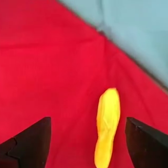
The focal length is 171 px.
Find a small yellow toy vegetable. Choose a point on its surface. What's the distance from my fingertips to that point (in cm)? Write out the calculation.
Where the fingertips would meet: at (85, 125), depth ≈ 11.0 cm
Small yellow toy vegetable: at (106, 128), depth ≈ 13.2 cm
Ahead = object depth − fingertip depth = 13.2 − 11.0 = 2.2 cm
Right of the fingertips ≈ 1.9 cm
Down from the fingertips ≈ 0.6 cm
Distance = √(ahead² + right² + down²) = √(2.2² + 1.9² + 0.6²) = 3.0 cm
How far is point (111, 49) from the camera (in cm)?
15.7
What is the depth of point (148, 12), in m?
0.17
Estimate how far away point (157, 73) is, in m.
0.15
